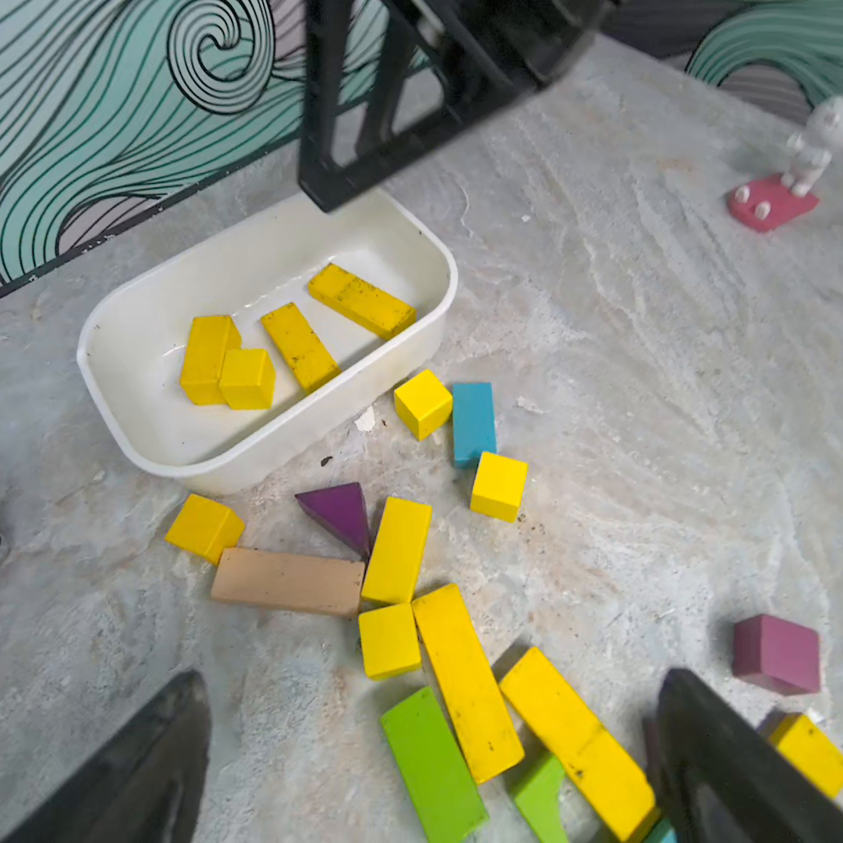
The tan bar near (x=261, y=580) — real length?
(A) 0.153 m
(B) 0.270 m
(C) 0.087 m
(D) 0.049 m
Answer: C
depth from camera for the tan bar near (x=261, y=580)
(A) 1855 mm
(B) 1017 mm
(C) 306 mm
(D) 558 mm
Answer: C
